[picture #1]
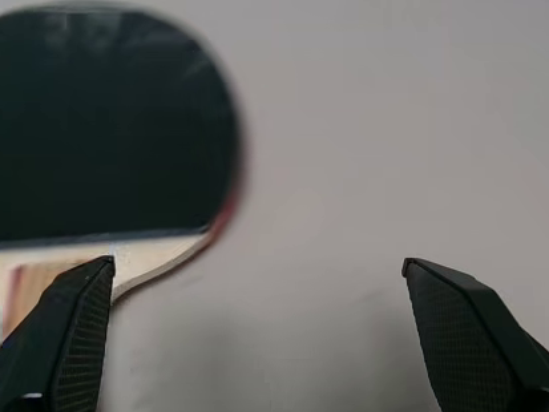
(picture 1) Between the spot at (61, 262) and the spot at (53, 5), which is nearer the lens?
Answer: spot at (61, 262)
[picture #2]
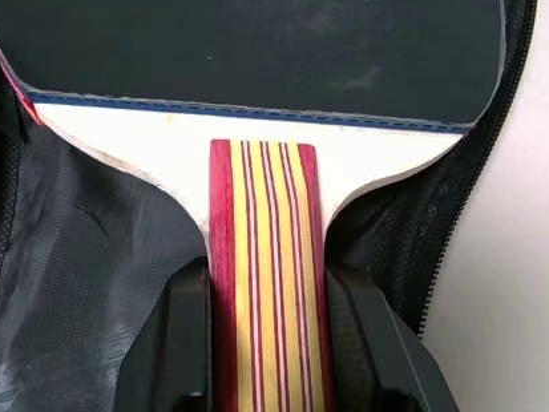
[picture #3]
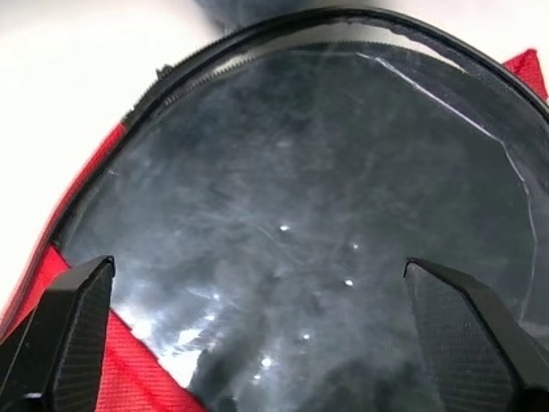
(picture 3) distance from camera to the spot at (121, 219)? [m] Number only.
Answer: 0.208
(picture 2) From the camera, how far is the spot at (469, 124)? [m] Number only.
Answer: 0.147
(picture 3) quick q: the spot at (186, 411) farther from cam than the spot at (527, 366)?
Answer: Yes.
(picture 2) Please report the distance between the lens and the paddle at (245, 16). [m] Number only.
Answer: 0.145
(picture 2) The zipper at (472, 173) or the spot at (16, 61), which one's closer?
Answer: spot at (16, 61)
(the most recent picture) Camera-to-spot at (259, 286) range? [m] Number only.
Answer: 0.196
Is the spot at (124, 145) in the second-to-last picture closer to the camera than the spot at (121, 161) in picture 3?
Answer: Yes.
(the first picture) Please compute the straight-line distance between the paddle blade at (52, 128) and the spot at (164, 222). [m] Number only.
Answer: 0.069
